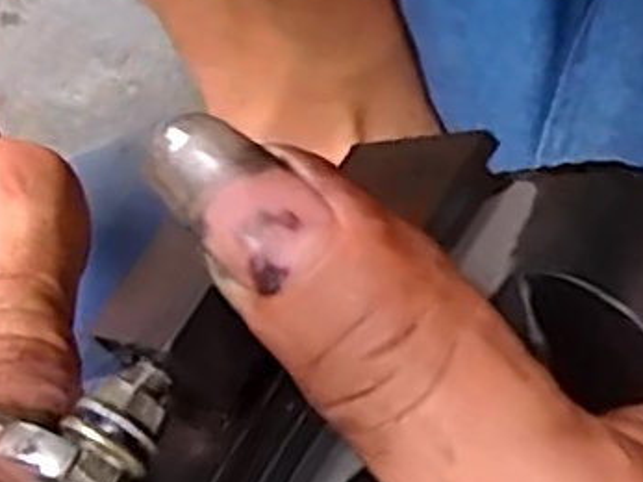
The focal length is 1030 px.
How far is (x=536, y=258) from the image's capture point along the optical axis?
151 millimetres

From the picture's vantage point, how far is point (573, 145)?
1.051 feet

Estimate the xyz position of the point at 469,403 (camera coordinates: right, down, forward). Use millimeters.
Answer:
(17, 19, 125)

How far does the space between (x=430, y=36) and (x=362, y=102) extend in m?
0.04

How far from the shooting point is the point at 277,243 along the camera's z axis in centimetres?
12.8

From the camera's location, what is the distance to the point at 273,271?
0.13 m

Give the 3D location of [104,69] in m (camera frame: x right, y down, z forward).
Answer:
(-0.127, -0.101, 0.594)

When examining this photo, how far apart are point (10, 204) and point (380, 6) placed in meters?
0.16

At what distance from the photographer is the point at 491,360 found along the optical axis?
0.419ft

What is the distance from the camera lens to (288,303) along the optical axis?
0.423ft

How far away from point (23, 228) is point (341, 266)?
7.2 centimetres

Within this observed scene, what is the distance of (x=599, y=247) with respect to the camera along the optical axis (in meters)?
0.15

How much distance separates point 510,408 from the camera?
12.5 cm

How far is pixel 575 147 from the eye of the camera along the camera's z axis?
0.32 m

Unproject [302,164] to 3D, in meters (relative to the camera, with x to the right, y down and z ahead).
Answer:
(-0.003, -0.010, 0.130)
